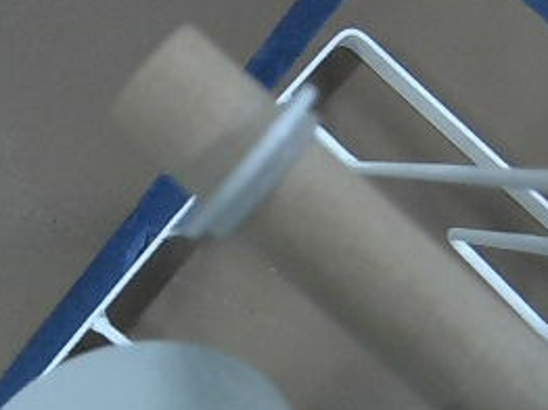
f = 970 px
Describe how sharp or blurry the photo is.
Rather blurry, especially the nearer objects.
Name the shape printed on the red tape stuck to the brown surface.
The tape is blue, with no visible print.
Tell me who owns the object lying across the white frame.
Can't tell from the photo.
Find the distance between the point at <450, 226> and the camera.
0.280 meters.
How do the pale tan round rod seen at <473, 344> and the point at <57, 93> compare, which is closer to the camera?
The pale tan round rod seen at <473, 344>.
